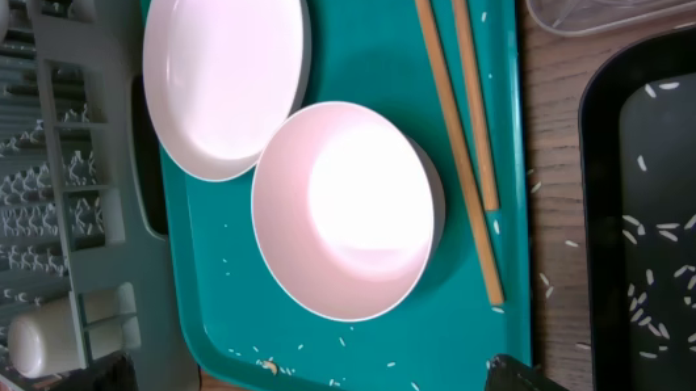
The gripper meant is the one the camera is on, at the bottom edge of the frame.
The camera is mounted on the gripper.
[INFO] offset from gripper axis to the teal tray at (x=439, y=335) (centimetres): right 7.6 and down 9.4
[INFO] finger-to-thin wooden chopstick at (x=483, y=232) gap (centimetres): 16.0
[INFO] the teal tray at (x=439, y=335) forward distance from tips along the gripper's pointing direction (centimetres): 12.8
